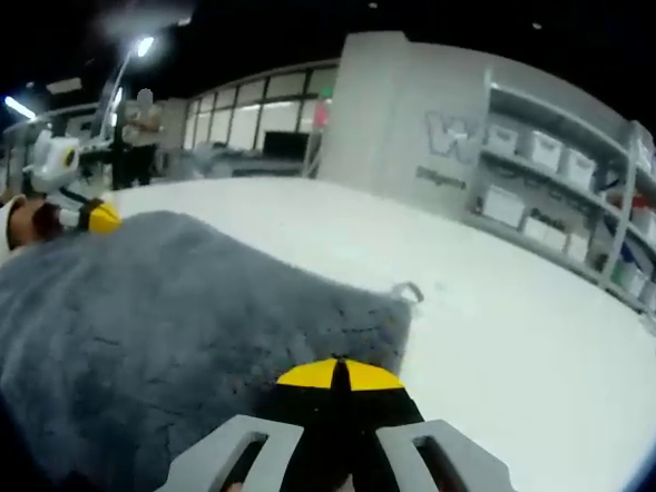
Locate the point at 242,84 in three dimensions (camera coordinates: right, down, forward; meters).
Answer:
(-1.859, -3.493, 3.984)

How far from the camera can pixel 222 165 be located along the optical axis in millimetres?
2024

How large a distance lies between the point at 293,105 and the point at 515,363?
4314 millimetres

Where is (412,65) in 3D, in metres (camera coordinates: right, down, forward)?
(0.916, -2.029, 1.945)

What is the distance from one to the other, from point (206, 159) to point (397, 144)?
2.00m

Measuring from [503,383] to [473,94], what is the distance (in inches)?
107.76

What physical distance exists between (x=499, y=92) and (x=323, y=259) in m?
2.08

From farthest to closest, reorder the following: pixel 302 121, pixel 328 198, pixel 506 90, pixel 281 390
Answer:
1. pixel 302 121
2. pixel 506 90
3. pixel 328 198
4. pixel 281 390

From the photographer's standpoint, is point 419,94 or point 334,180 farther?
point 334,180

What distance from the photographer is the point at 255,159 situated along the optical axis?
2222mm

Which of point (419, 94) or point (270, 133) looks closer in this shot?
point (419, 94)

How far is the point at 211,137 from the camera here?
4745 mm

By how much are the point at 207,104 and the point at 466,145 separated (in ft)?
18.64

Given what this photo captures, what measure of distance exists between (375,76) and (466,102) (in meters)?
1.04

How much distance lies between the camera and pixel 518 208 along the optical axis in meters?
1.50

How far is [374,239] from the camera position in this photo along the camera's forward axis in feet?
1.24

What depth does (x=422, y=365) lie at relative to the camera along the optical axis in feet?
0.45

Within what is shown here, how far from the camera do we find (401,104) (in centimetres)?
215.5

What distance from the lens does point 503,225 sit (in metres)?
1.58

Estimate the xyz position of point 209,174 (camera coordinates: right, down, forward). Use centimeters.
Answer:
(-119.5, -73.3, 211.6)

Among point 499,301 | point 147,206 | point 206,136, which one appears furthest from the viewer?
point 206,136

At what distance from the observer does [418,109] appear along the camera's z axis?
2105 mm

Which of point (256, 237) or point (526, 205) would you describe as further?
point (526, 205)
